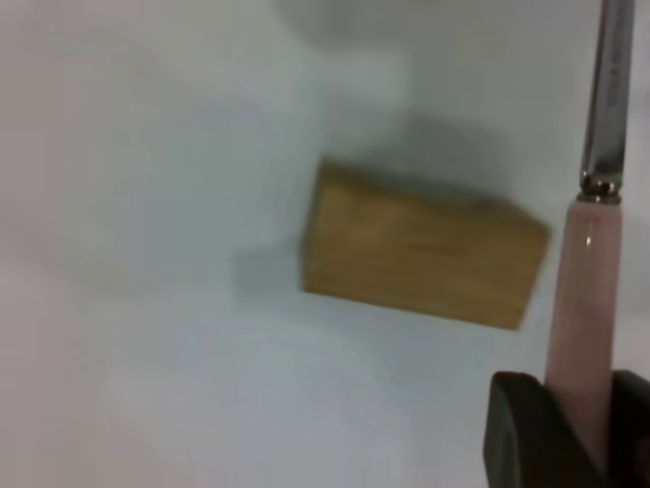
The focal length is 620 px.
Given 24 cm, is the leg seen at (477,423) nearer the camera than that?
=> not in view
Tell me the distance between the camera and point (428,431). Answer in centimeters. Number only.
=> 23.4
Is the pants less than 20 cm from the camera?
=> no pants visible
Can you see a desk?
=> yes
Where in the image can you see a pink spoon?
=> (585,295)
